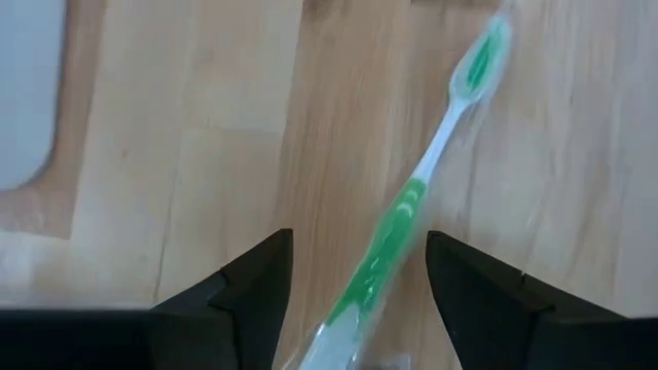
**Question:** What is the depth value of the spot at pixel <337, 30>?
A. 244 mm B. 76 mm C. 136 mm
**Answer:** C

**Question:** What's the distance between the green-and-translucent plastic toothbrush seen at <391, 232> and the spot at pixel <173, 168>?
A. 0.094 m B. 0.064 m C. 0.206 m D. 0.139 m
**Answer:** A

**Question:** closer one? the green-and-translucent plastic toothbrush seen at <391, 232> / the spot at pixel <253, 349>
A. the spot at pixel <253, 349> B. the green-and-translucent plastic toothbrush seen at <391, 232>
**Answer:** A

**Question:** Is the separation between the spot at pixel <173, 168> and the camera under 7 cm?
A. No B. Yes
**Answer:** A

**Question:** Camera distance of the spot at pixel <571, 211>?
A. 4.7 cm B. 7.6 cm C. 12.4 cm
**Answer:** C

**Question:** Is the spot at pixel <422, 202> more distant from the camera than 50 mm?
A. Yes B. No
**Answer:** A

